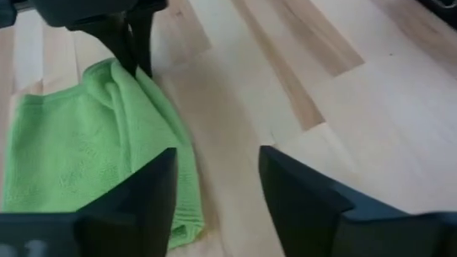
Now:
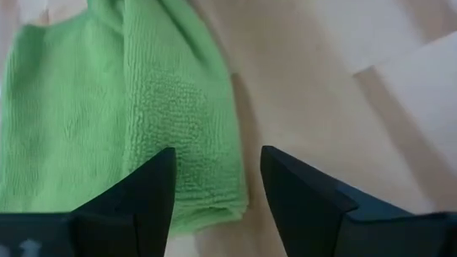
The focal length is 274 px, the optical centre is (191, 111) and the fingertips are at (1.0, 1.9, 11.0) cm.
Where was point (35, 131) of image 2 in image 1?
[34, 182]
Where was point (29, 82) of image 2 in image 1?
[30, 140]
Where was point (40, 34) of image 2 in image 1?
[39, 102]
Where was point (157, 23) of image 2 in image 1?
[142, 101]
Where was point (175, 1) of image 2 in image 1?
[151, 87]
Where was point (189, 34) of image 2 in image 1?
[163, 111]
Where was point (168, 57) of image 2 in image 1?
[153, 126]
